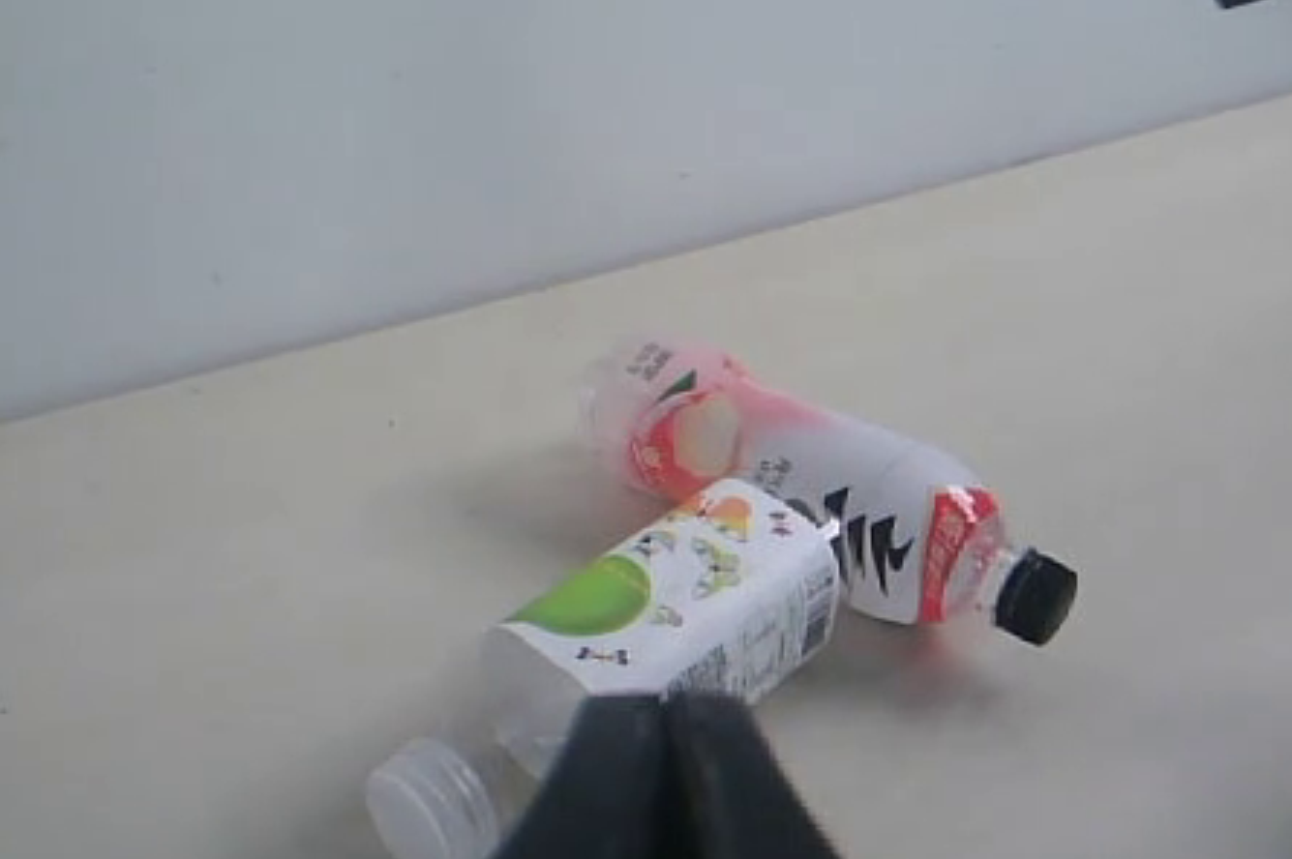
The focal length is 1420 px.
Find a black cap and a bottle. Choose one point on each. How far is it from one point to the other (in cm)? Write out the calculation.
Black cap: at (1037, 590), depth ≈ 49.9 cm
Bottle: at (715, 599), depth ≈ 45.8 cm
Gap across the image ≈ 11.4 cm
Depth gap = 49.9 - 45.8 = 4.1 cm
Total distance = √(gap across the image² + depth gap²) = √(11.4² + 4.1²) = 12.1 cm
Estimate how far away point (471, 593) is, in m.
0.544
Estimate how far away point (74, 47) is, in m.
0.561
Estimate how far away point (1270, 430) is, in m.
0.648
